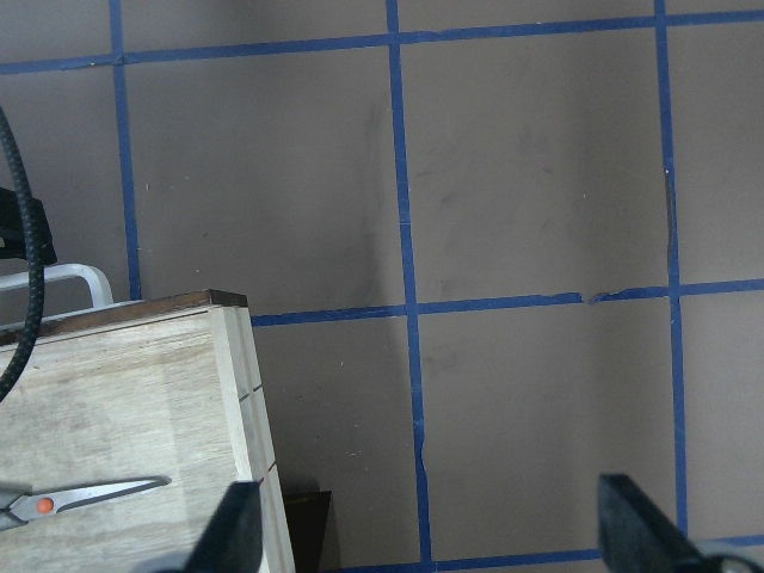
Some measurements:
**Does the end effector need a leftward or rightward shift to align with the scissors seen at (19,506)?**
left

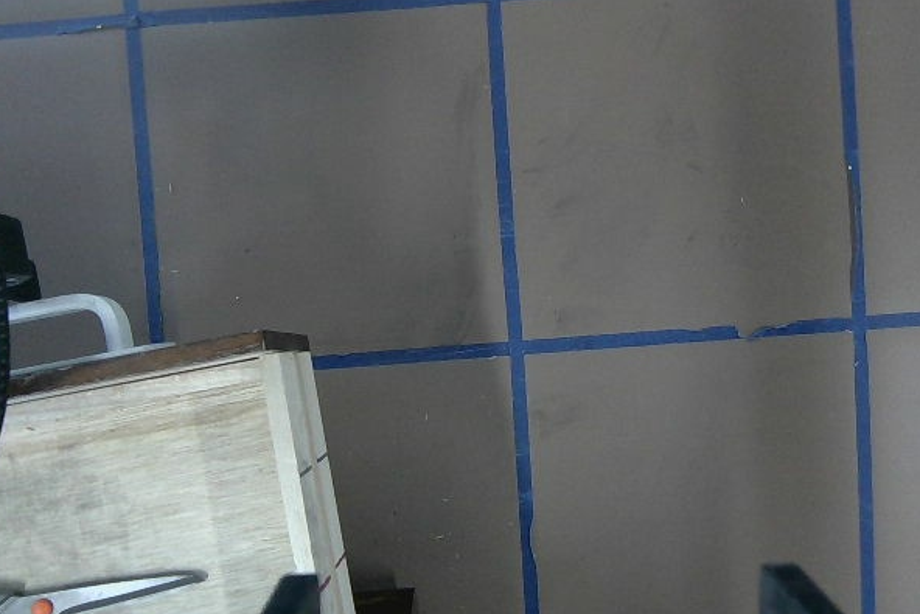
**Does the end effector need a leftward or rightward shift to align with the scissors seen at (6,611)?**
left

